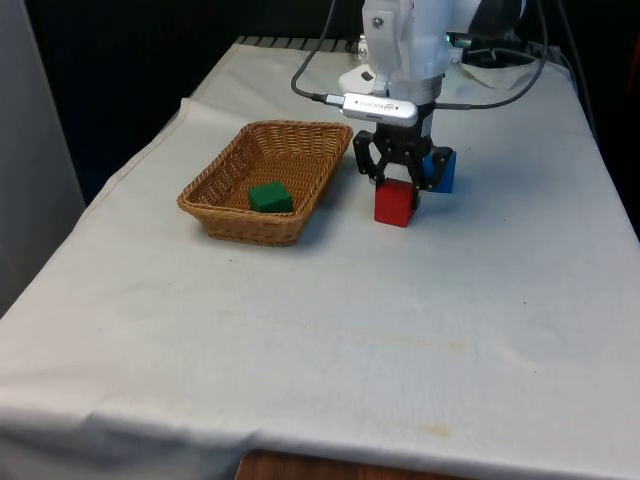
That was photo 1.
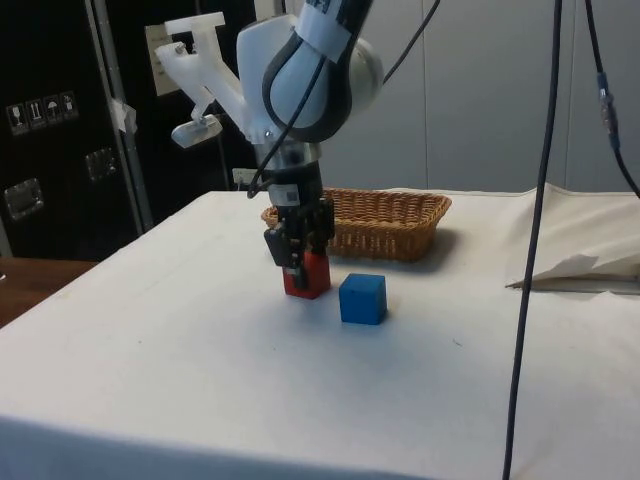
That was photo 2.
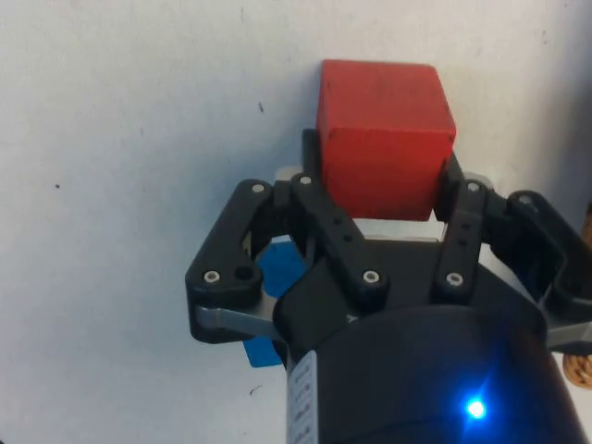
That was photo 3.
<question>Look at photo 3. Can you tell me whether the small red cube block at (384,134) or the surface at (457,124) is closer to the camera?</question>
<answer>The small red cube block at (384,134), I think.</answer>
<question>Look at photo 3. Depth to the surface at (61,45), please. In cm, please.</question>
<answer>Roughly 23.7 cm.</answer>
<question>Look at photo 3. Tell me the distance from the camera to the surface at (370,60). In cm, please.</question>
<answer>Looks like 24.8 cm.</answer>
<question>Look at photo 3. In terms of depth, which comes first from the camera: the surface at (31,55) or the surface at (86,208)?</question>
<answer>Pretty sure it's the surface at (31,55).</answer>
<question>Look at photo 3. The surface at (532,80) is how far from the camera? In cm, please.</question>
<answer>That's 25.6 cm.</answer>
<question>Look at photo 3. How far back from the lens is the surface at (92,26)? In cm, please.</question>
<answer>The camera is 23.2 cm from the surface at (92,26).</answer>
